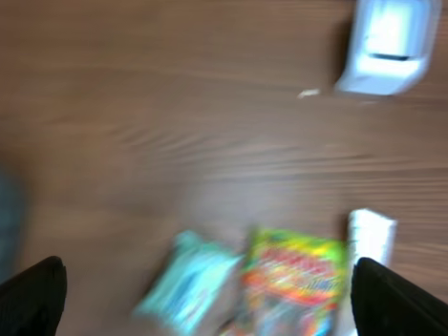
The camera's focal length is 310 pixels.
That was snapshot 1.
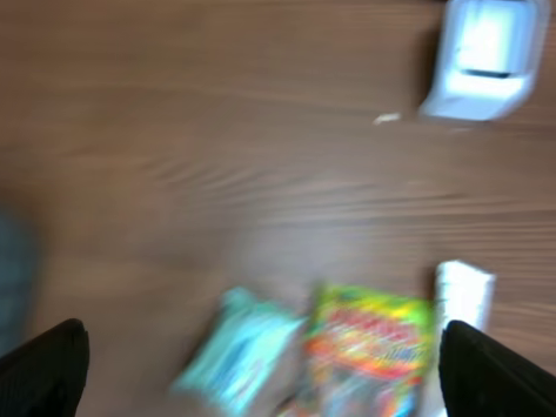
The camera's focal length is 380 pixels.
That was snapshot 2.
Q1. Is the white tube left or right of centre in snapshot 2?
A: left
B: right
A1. B

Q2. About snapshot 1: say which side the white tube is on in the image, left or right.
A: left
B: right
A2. B

